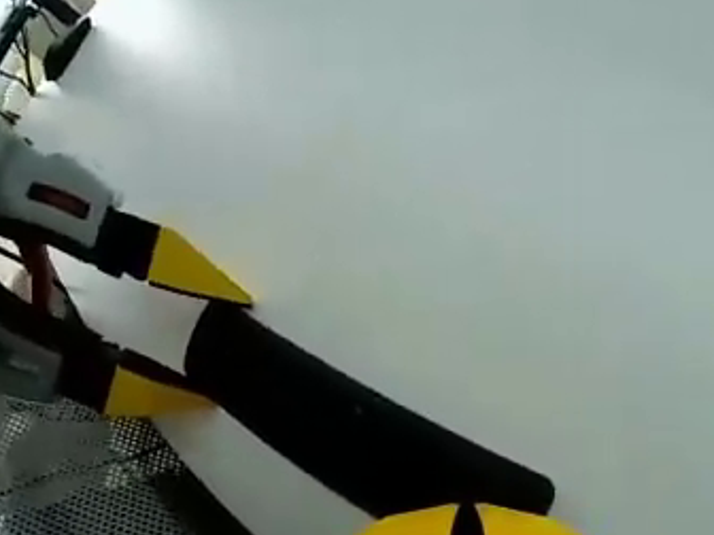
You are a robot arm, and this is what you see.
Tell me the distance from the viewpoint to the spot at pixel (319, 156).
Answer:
20 cm
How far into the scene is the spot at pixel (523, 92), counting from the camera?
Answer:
16 cm
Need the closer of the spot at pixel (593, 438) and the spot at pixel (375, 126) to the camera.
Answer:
The spot at pixel (593, 438)
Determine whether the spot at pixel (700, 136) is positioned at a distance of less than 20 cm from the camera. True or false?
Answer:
True
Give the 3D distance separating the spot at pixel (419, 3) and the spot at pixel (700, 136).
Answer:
15 cm
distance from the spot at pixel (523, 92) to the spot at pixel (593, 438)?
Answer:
13 cm
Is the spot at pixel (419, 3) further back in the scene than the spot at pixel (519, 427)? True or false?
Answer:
True
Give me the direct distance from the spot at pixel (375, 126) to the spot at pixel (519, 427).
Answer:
14 cm
